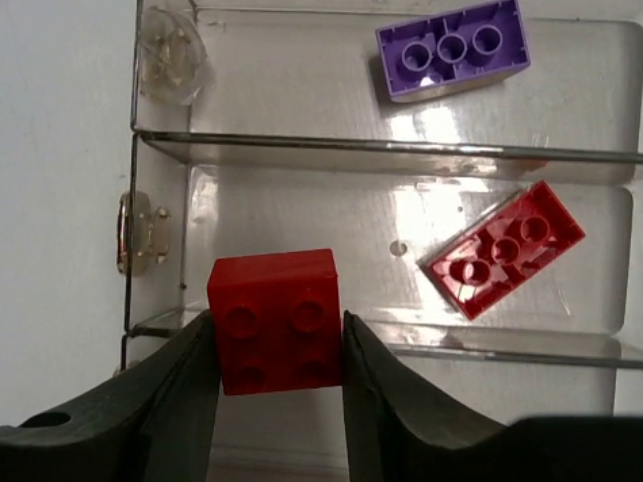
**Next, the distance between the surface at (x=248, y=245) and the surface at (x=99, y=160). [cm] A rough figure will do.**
9 cm.

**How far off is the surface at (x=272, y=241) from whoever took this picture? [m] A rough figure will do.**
0.27 m.

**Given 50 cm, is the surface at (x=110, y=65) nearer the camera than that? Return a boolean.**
True

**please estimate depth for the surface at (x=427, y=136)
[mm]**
267 mm.

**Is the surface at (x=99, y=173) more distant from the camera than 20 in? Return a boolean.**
False

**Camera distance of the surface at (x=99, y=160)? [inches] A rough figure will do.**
11 in.

